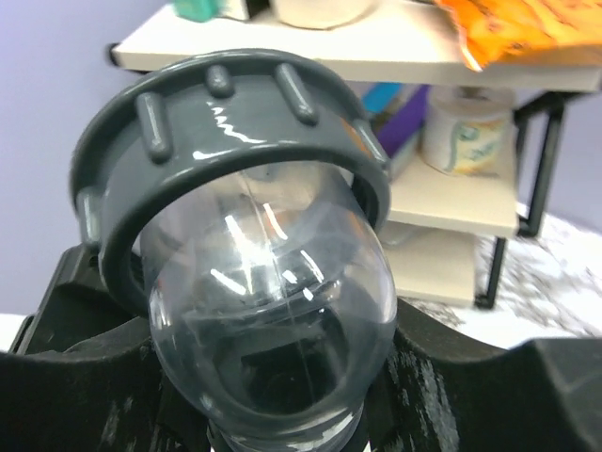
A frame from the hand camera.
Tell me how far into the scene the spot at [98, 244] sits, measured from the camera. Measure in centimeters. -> 7.6 centimetres.
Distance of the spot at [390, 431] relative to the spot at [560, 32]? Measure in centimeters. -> 30.0 centimetres.
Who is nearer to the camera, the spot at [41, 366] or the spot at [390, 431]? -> The spot at [41, 366].
